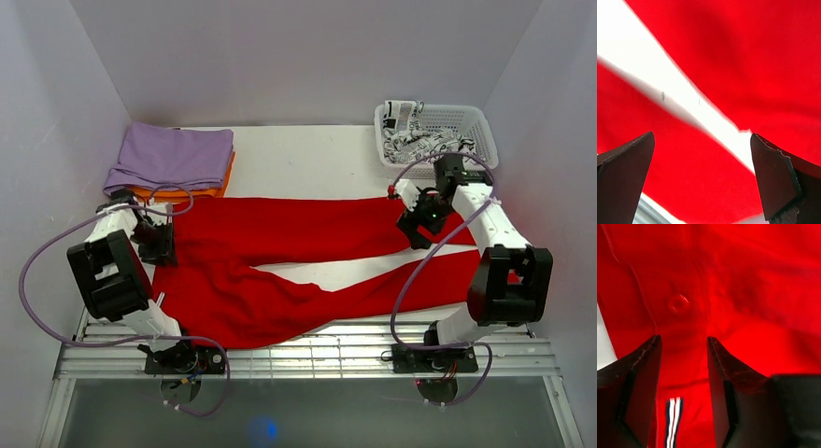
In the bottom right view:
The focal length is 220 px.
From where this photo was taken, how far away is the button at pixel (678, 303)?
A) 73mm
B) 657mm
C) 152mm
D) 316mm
C) 152mm
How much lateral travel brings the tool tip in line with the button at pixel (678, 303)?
left by 4mm
